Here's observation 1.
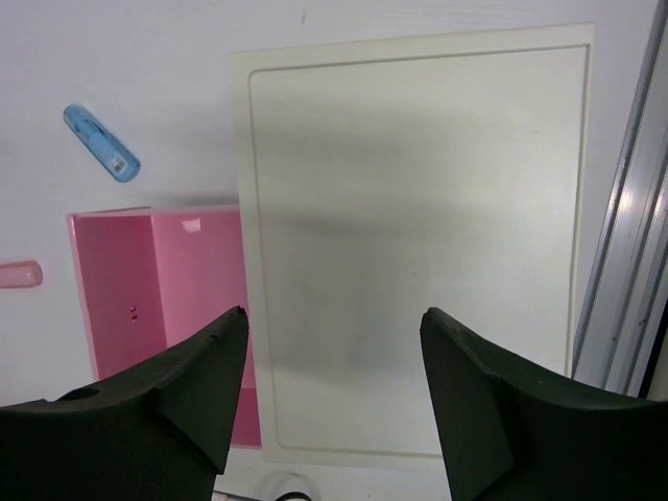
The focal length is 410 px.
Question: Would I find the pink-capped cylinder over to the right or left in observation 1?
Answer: left

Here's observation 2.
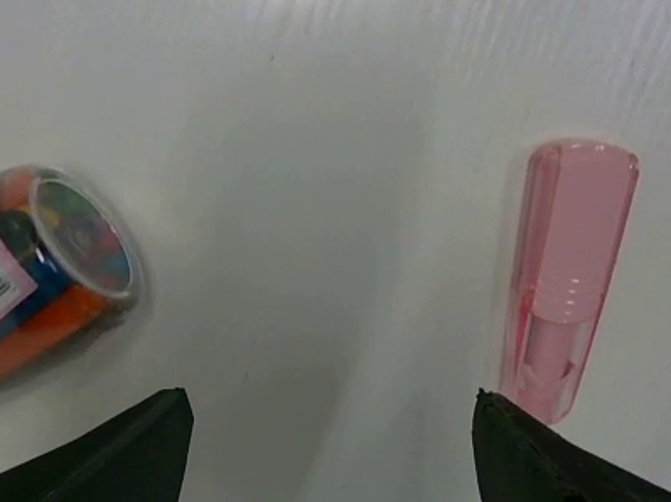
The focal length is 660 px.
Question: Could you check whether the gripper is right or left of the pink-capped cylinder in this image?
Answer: left

